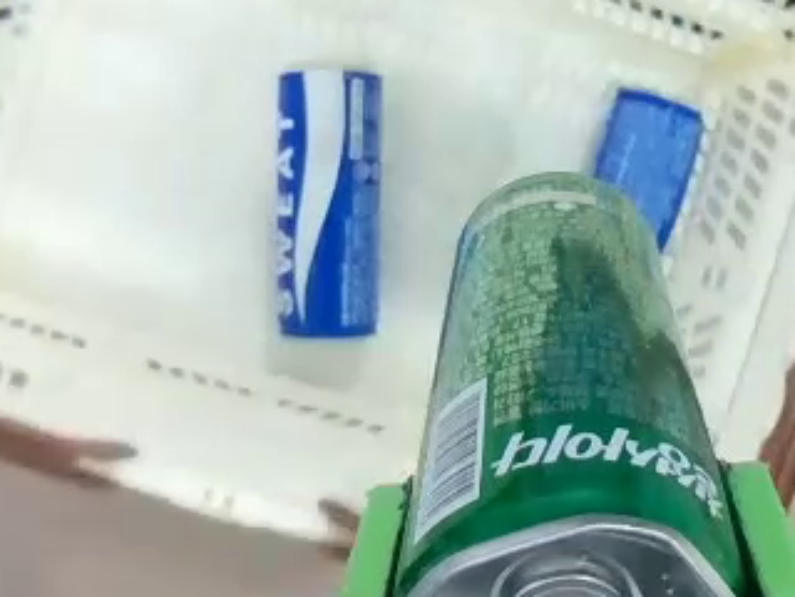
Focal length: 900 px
Can I get the width of the can at pixel column 331, row 108? Roughly is fine. Say it as you would aloud.
=> Five centimetres.
How long is the can at pixel column 331, row 108, measured along its longest visible side? Roughly is fine. Say it as you would aloud.
=> Thirteen centimetres.
